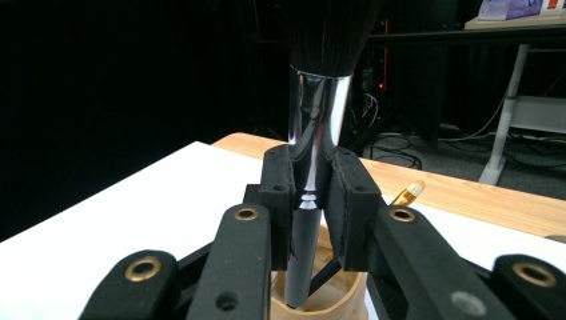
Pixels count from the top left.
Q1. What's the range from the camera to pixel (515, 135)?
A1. 163.1 cm

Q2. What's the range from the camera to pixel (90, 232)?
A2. 36.6 cm

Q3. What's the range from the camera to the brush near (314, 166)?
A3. 9.0 cm

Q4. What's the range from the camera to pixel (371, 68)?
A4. 180.6 cm

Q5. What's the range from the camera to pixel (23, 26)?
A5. 82.4 cm

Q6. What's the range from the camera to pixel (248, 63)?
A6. 136.0 cm

